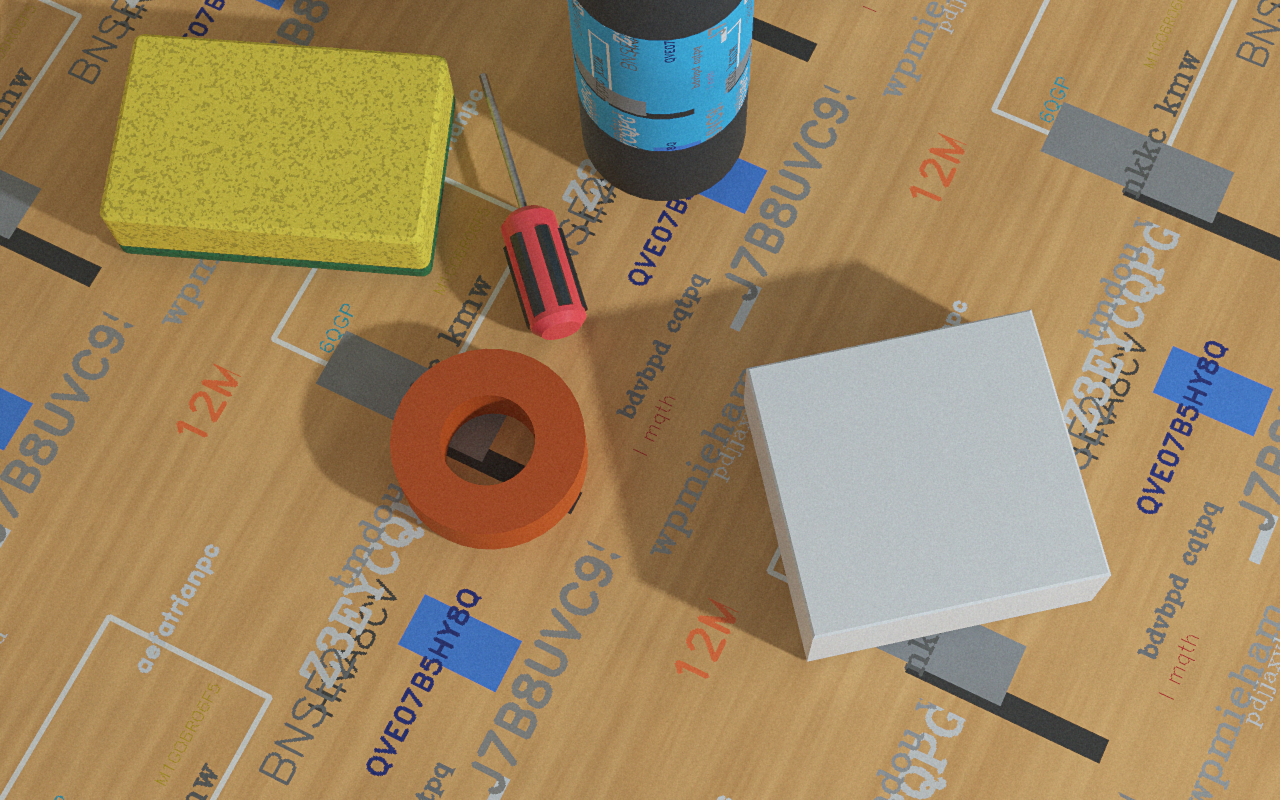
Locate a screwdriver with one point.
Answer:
(538, 255)

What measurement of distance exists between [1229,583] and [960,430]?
0.352 ft

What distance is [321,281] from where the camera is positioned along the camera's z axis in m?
0.724

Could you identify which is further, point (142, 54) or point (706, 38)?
point (142, 54)

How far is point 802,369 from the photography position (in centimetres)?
67.2

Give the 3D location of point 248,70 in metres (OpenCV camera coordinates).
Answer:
(-0.138, -0.116, 0.718)

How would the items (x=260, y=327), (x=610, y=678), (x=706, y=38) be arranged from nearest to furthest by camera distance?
1. (x=706, y=38)
2. (x=610, y=678)
3. (x=260, y=327)

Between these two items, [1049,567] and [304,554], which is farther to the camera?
[304,554]

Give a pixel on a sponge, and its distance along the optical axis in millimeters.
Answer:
(280, 155), 707 millimeters

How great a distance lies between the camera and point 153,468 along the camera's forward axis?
0.702 metres

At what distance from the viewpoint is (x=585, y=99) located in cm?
69.1

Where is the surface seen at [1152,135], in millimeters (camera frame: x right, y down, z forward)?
(186, -96, 736)

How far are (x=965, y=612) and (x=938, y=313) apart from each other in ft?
0.382

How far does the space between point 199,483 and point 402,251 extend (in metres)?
0.106

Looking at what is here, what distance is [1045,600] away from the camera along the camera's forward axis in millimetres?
662

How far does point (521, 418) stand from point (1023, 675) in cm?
19.0

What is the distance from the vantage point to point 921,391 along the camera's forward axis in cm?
66.8

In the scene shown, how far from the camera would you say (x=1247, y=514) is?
0.688 metres

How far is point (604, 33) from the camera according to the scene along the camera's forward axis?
0.630m
